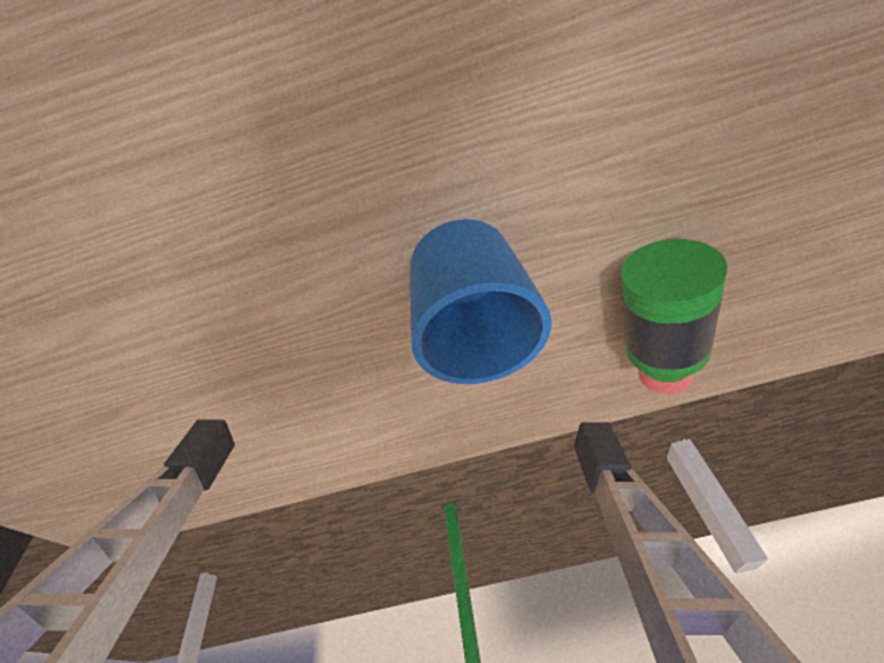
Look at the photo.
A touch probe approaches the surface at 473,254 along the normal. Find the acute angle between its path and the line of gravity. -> 86 degrees
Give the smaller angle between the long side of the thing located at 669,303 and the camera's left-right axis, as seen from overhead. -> 69 degrees
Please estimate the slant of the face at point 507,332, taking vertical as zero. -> 4 degrees
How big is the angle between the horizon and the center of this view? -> 45 degrees
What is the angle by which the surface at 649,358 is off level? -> 51 degrees
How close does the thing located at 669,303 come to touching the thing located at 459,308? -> 2 in
